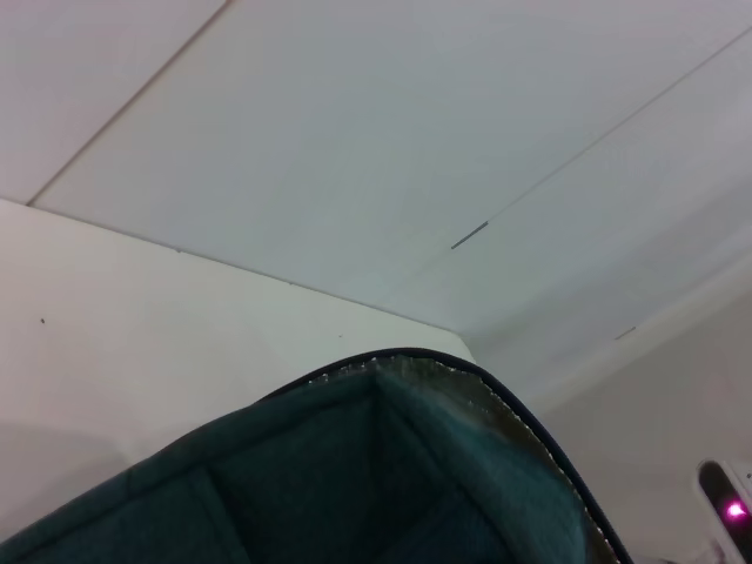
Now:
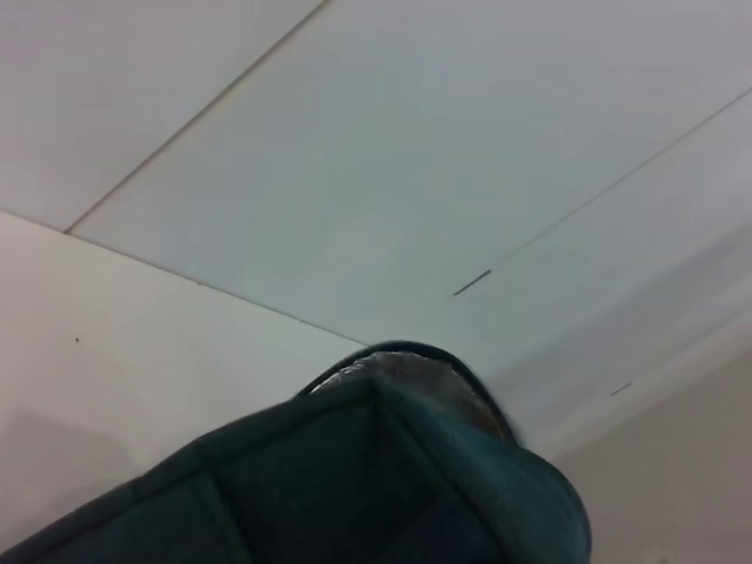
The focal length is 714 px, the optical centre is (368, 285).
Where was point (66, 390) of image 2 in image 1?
[32, 378]
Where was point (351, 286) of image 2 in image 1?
[342, 245]
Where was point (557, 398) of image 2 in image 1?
[560, 345]
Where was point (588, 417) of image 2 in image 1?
[591, 361]
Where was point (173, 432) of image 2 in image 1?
[153, 414]
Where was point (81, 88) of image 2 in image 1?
[26, 49]
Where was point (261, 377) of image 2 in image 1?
[249, 347]
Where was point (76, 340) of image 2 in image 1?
[43, 322]
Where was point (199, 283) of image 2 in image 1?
[178, 250]
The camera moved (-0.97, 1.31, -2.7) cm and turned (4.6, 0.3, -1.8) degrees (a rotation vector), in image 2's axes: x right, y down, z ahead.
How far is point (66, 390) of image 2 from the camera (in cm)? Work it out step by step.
Same point in image 1: (32, 378)
Lens distortion: small
Corrected for the turn = (32, 378) rotated by (-4.6, -0.3, 1.8) degrees = (19, 426)
Shift in x = 19 - 66 = -47 px
Pixels from centre = 19 - 368 = -349 px
Depth = (focal length · move right - pixels from centre · move ahead) / shift = (714 · (-0.97) - (-349) · (-2.7)) / (-47) = (-692.58 - 942.3) / (-47) = -1634.88 / (-47) = 34.8 cm
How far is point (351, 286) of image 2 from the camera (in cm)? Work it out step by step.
Same point in image 1: (342, 245)
Lens distortion: small
Corrected for the turn = (342, 245) rotated by (-4.6, -0.3, 1.8) degrees = (339, 302)
Shift in y = 302 - 286 = 16 px
Pixels from centre = 302 - 285 = 17 px
Depth = (focal length · move down - pixels from centre · move ahead) / shift = (714 · 1.31 - 17 · (-2.7)) / 16 = (935.34 - (-45.9)) / 16 = 981.24 / 16 = 61.3 cm
